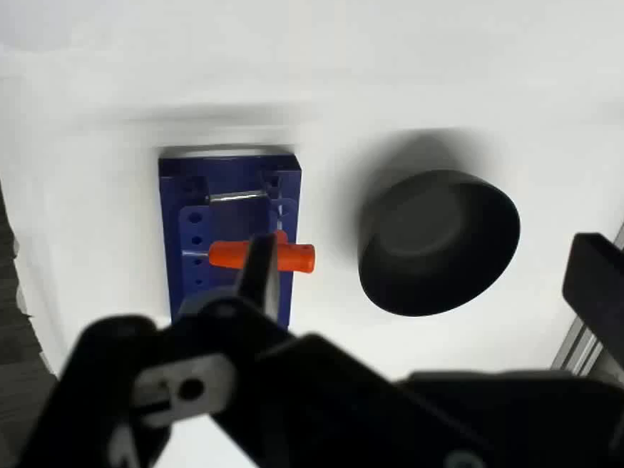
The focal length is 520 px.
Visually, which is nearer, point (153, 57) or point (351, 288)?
point (153, 57)

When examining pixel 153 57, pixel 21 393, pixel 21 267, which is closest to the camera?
pixel 153 57

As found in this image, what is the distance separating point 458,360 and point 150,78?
1.890ft

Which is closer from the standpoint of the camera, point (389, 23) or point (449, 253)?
point (389, 23)

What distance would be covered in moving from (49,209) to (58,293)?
100mm

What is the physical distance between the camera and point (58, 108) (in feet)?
1.448

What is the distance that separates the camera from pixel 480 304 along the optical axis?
713 mm

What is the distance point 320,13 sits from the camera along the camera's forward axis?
44.5 centimetres

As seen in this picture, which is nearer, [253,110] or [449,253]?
[253,110]

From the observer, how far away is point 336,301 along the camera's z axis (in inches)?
25.47

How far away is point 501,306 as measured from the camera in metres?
0.726

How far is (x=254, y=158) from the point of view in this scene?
0.507m

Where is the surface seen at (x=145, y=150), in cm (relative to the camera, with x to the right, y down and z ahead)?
(-14.9, -7.5, 48.0)

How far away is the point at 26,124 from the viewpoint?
443mm

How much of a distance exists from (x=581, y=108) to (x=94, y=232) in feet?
1.742

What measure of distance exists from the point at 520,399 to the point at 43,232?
50.5 cm

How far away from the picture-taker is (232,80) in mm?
462

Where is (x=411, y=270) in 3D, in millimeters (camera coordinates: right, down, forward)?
(124, 46, 641)

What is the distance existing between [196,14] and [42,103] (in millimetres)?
144

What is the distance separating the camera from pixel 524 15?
1.626 feet

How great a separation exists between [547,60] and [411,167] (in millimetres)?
174

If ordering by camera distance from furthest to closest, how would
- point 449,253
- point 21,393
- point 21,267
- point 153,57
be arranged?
point 21,393 > point 449,253 > point 21,267 > point 153,57

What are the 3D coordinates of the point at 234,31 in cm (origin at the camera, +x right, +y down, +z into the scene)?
(-6.4, -16.7, 43.9)
